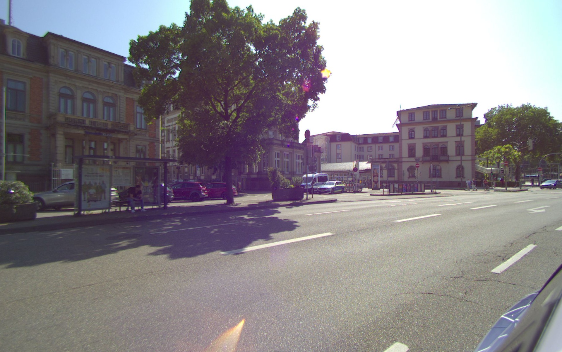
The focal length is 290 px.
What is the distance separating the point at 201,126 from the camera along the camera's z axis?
56.0 ft

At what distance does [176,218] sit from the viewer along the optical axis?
11.3 metres

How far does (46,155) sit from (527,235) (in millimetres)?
31650

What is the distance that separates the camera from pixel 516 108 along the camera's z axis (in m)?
70.8

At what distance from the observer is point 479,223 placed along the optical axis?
901 cm

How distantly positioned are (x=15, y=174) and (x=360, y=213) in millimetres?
26961

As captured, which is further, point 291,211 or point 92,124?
point 92,124

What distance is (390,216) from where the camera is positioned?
10.9 metres

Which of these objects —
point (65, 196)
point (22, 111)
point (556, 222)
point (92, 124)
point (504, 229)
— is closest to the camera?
point (504, 229)

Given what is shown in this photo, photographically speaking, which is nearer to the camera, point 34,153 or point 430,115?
point 34,153

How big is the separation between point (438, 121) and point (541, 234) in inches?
2327

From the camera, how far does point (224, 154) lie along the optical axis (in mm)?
16107

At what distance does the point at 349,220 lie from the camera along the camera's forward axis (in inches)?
386

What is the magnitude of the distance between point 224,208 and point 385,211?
24.1 feet

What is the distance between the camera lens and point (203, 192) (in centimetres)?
2296

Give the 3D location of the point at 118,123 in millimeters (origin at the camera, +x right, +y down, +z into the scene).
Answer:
(-14948, -4473, 27450)

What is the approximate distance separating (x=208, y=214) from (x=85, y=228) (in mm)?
4587

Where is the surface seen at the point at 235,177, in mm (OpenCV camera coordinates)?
(-5795, 642, 40692)

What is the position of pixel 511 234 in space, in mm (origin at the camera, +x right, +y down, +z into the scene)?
(5929, 1512, 7348)

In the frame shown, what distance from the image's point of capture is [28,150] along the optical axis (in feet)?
78.8

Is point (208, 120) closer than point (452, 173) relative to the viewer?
Yes

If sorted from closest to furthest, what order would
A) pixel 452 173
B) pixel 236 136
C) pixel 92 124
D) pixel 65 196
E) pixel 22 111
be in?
pixel 236 136 < pixel 65 196 < pixel 22 111 < pixel 92 124 < pixel 452 173

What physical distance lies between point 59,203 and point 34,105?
13.3 meters
